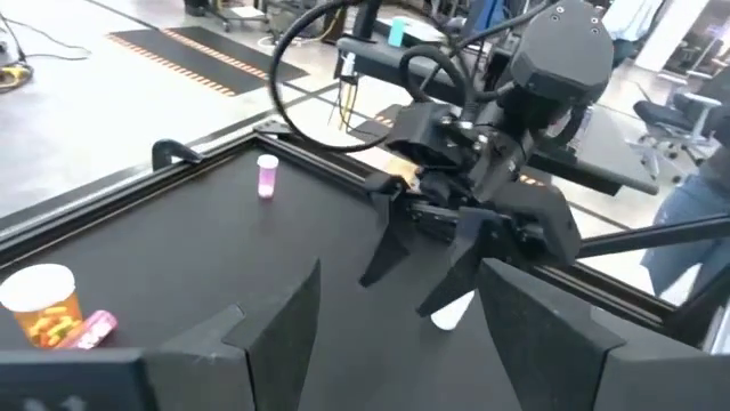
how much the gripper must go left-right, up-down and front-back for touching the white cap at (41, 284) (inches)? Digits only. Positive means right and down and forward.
(-11, 4, 7)
